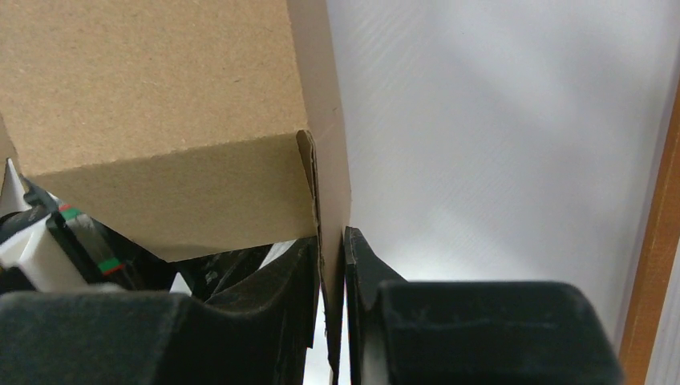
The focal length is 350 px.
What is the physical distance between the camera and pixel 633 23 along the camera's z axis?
0.240m

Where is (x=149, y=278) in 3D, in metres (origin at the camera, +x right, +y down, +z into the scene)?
(-0.101, 0.045, 0.177)

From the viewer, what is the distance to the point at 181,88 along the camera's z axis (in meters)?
0.107

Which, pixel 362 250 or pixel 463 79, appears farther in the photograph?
pixel 463 79

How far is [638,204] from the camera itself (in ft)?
0.882

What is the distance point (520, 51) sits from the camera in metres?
0.240

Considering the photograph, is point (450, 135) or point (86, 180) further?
point (450, 135)

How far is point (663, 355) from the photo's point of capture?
297 millimetres

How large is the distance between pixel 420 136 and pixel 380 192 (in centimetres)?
4.9

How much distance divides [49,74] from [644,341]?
1.335 feet

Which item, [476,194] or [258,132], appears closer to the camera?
[258,132]

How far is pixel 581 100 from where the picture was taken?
25.0cm

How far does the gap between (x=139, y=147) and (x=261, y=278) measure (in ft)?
0.198

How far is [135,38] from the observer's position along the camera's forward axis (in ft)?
0.346

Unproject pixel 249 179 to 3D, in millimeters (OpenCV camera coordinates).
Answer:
(-34, -4, 121)

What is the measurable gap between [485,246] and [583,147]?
103mm

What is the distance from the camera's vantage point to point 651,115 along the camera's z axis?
255 mm
